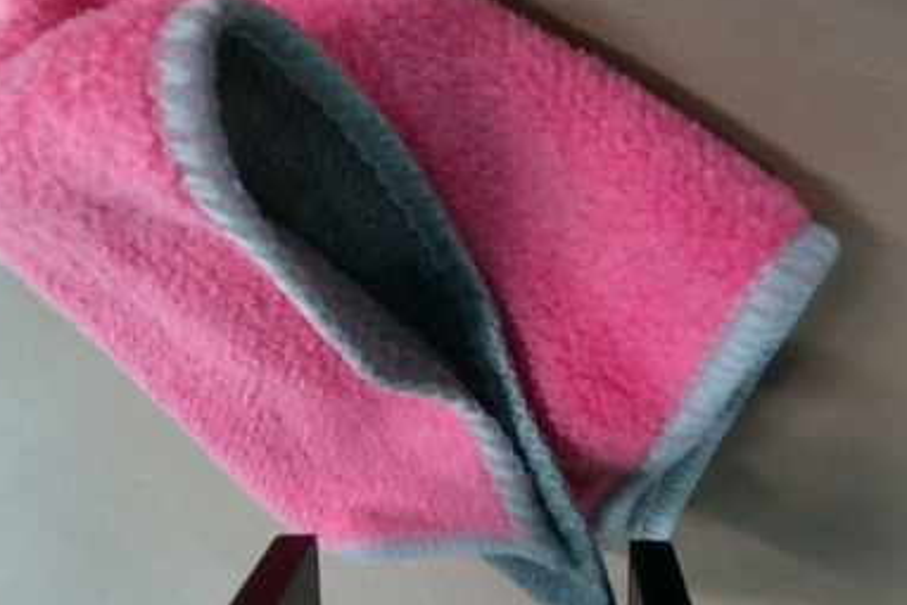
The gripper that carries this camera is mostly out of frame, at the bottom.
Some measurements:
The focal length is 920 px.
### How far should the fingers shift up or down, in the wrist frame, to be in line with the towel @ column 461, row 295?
A correction of 0.057 m up.

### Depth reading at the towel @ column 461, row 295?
Roughly 0.130 m.

